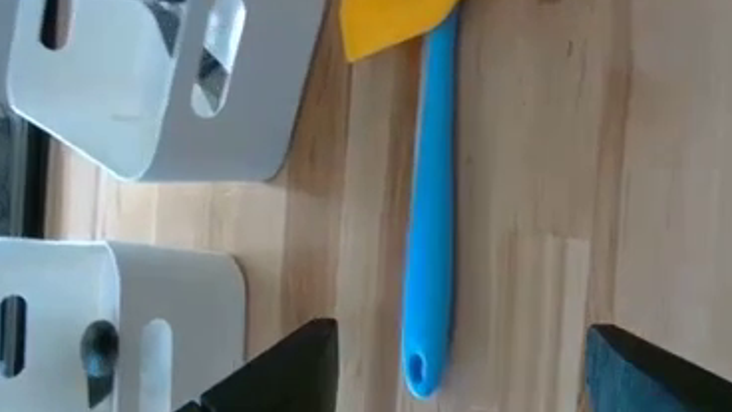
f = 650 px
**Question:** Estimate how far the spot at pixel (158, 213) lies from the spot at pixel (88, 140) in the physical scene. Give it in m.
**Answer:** 0.091 m

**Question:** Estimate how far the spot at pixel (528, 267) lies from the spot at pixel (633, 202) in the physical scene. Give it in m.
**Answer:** 0.049 m

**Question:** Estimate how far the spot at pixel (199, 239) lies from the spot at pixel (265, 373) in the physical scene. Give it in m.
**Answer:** 0.340 m

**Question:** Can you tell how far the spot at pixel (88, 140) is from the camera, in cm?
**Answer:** 36.8 cm

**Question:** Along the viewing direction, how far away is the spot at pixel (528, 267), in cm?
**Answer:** 25.5 cm

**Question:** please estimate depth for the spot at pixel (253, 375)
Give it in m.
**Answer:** 0.084 m

